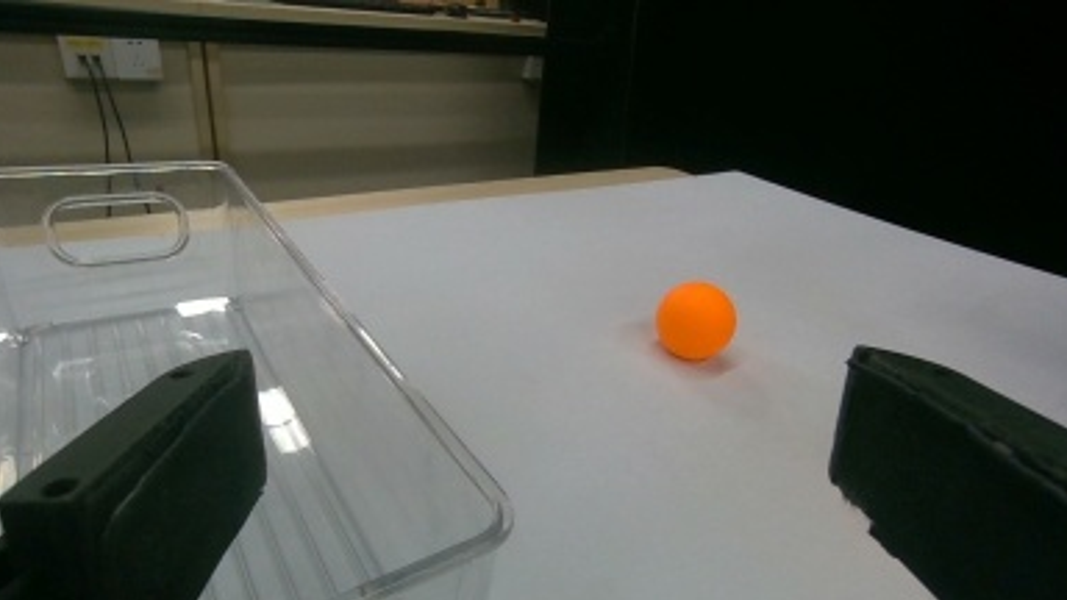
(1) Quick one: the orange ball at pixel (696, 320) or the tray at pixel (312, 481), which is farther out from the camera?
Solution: orange ball
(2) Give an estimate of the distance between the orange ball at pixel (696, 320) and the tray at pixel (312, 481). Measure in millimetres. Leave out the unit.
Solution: 194
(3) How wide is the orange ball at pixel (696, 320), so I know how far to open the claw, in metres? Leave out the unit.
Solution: 0.040
